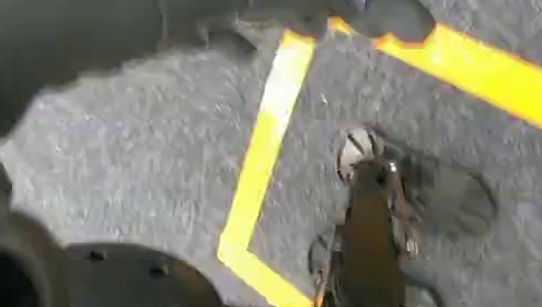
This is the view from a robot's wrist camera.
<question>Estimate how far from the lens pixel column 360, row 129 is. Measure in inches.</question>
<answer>About 24.4 inches.</answer>
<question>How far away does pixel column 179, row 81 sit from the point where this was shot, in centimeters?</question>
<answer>It's roughly 84.8 centimeters from the lens.</answer>
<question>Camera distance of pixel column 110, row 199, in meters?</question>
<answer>I'd estimate 1.061 meters.</answer>
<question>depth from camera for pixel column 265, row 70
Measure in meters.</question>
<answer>Roughly 0.718 meters.</answer>
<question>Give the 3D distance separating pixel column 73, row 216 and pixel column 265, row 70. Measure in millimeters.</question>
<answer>About 701 millimeters.</answer>
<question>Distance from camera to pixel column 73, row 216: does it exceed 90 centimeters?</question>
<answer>Yep</answer>
